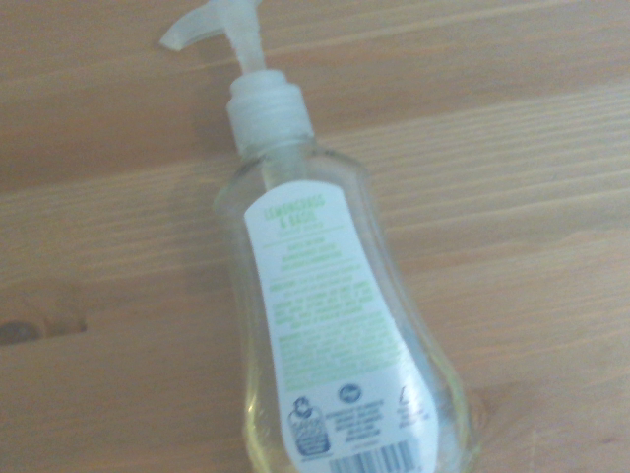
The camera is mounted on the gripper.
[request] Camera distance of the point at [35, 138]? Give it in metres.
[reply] Approximately 0.230 metres.
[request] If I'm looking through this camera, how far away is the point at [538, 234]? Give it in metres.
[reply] Estimated at 0.227 metres.
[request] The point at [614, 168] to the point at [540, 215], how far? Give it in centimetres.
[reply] 3.4 centimetres or so.
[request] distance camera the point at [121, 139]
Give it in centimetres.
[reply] Depth: 23.0 centimetres.
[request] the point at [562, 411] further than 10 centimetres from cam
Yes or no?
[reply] yes
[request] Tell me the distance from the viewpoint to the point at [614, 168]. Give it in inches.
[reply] 9.0 inches from the camera.
